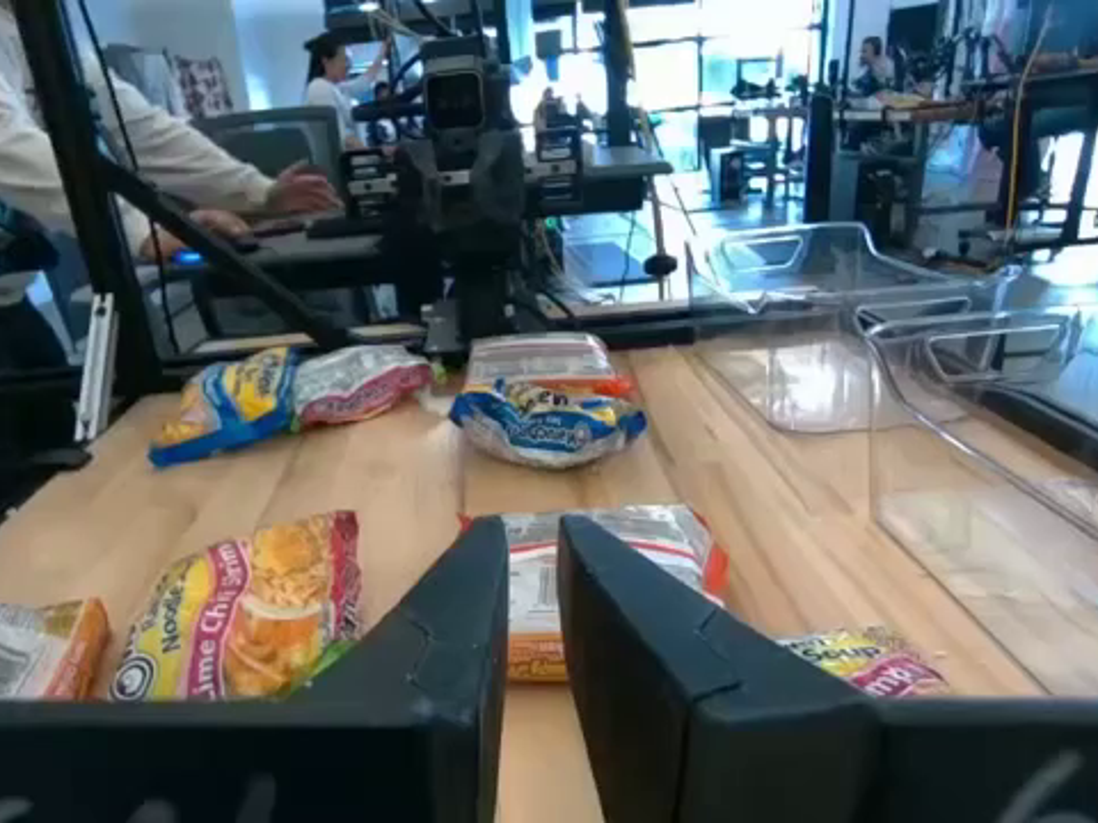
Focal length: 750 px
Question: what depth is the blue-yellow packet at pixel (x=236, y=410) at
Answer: In this image, the depth of the blue-yellow packet at pixel (x=236, y=410) is roughly 23.6 inches.

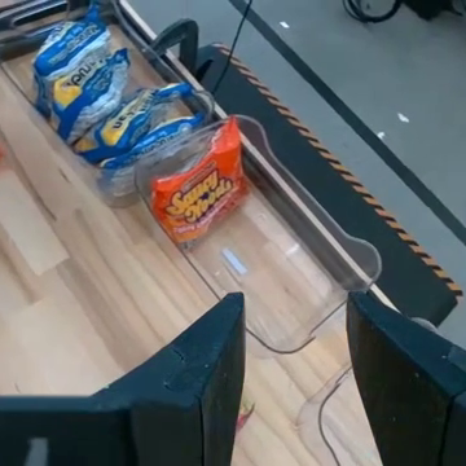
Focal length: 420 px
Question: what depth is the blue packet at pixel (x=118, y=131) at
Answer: In this image, the depth of the blue packet at pixel (x=118, y=131) is roughly 18.6 inches.

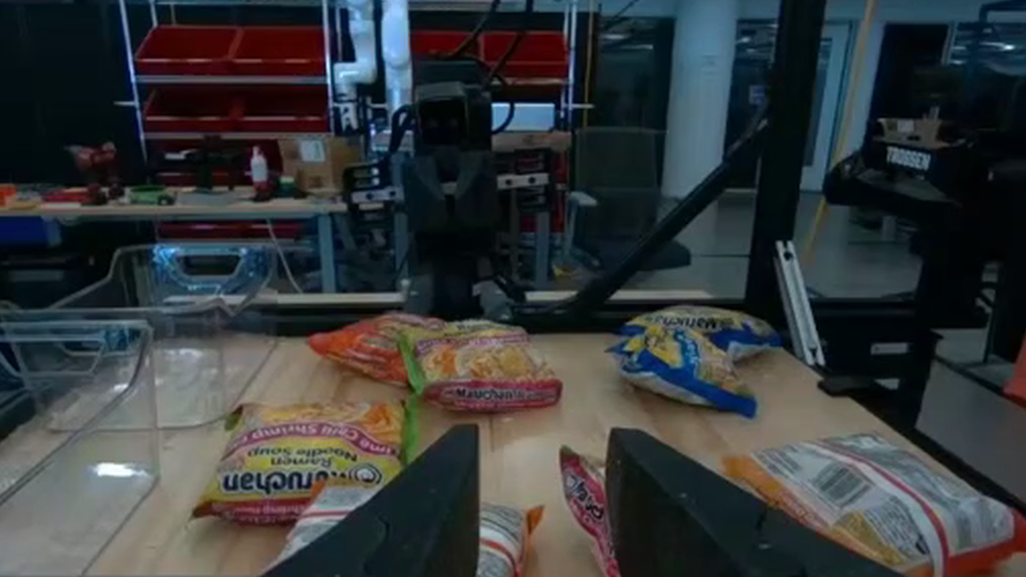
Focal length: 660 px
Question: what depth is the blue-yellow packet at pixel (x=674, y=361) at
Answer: In this image, the depth of the blue-yellow packet at pixel (x=674, y=361) is roughly 22.6 inches.

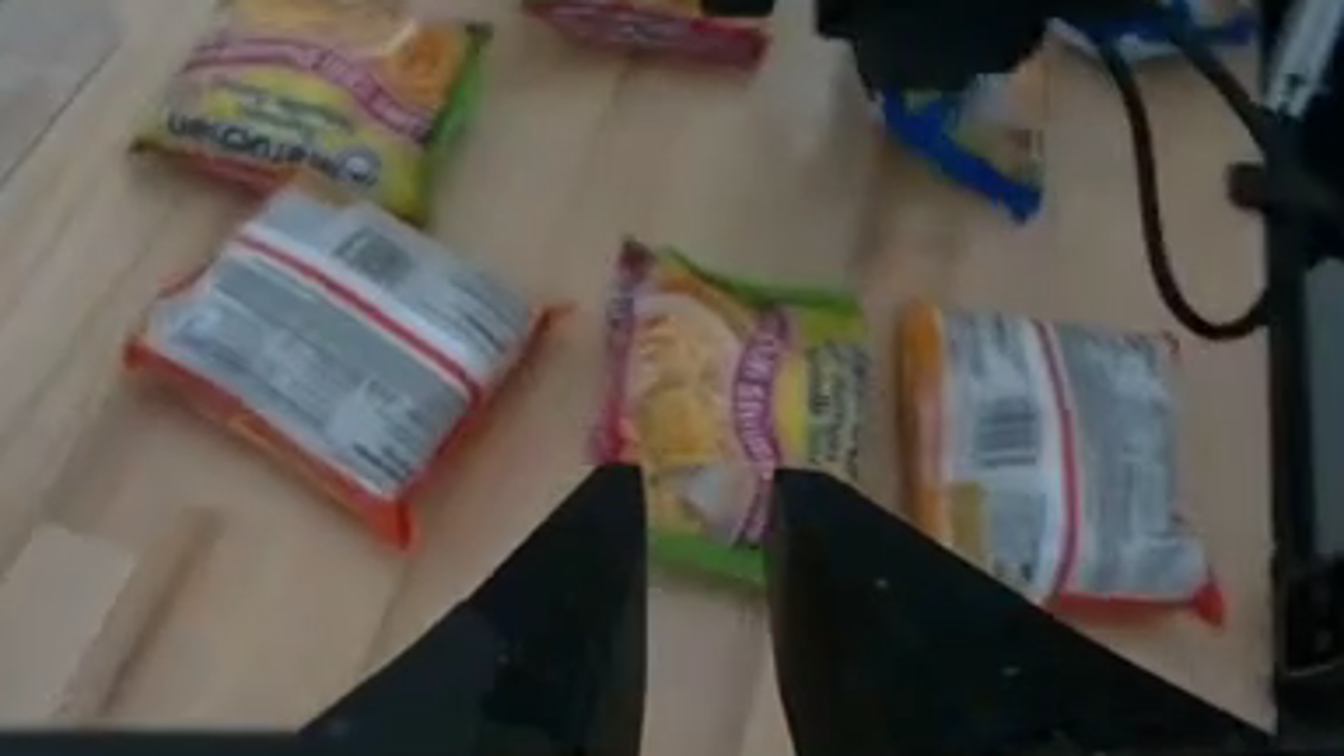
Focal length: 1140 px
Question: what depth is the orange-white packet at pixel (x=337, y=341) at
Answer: In this image, the depth of the orange-white packet at pixel (x=337, y=341) is roughly 17.0 inches.

